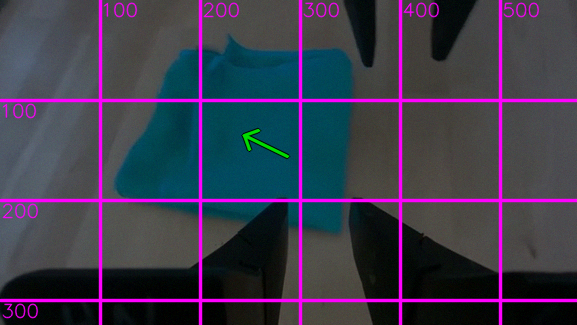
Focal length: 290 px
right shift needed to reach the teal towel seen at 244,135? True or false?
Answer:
false
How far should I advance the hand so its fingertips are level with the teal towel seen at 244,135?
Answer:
approx. 5.3 inches
